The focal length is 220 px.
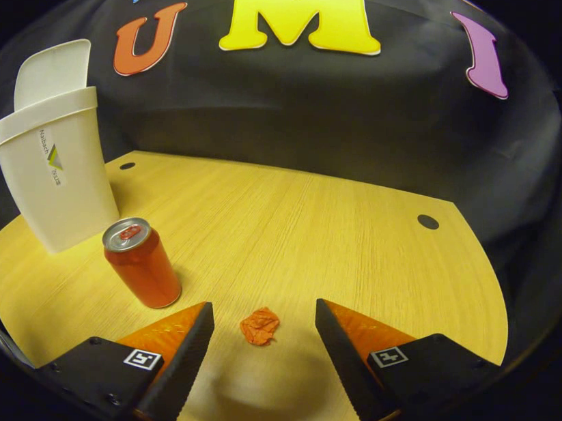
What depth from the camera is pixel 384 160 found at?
46.3 centimetres

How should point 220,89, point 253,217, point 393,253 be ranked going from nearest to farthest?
point 393,253
point 253,217
point 220,89

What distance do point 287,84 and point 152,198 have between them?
38.7 cm

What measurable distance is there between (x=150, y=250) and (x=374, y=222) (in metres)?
0.362

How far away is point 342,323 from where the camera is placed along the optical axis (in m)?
0.109

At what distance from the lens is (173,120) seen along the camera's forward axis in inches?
19.59

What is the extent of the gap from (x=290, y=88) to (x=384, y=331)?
47.1cm

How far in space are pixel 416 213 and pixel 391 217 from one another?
0.267ft

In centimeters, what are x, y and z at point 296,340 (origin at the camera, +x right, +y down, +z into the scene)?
(1.9, 15.3, 19.1)

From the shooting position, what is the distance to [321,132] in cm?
45.1

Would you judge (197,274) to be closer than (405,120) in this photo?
Yes

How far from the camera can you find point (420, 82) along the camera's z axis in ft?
0.990

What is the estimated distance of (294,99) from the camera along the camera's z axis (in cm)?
40.8

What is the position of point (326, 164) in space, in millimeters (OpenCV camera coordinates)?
(111, -125, 515)

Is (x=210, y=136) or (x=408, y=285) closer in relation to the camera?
(x=408, y=285)

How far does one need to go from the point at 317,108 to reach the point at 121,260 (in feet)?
1.476

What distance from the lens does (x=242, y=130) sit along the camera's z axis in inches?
19.35

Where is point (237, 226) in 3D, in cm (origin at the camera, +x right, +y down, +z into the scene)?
(-7.0, 2.9, 34.5)

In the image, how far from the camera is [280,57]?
1.128 ft

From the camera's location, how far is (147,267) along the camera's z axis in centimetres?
16.2

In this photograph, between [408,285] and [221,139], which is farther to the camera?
[221,139]

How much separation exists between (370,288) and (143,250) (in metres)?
0.266

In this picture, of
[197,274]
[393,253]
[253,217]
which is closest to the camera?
[197,274]
